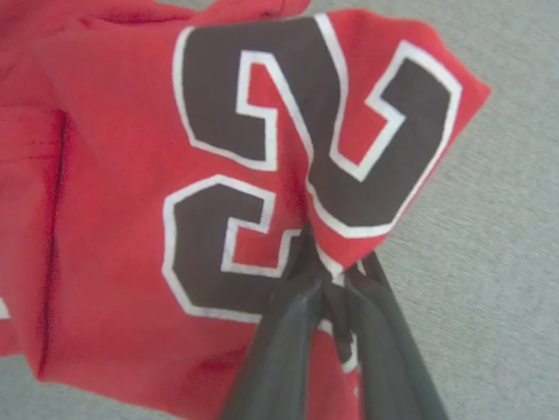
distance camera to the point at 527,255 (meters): 0.17
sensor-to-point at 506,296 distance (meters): 0.17
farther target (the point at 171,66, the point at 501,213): point at 501,213
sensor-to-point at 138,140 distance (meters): 0.10
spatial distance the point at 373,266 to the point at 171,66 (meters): 0.07
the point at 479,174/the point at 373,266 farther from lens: point at 479,174
